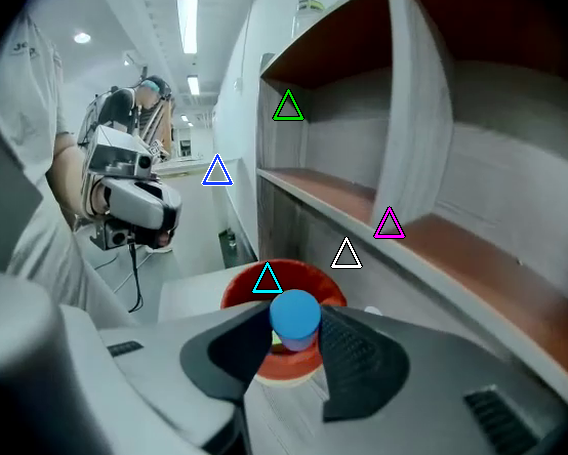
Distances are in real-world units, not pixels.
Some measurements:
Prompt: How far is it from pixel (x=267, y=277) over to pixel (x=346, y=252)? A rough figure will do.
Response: 170 mm

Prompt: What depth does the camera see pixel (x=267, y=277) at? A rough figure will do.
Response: 295 mm

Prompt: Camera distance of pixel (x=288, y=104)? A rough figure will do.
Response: 295 mm

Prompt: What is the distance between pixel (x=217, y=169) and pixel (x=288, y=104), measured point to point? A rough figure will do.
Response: 1130 mm

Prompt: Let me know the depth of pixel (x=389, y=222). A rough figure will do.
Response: 95 mm

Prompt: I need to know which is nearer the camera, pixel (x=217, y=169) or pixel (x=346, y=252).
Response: pixel (x=346, y=252)

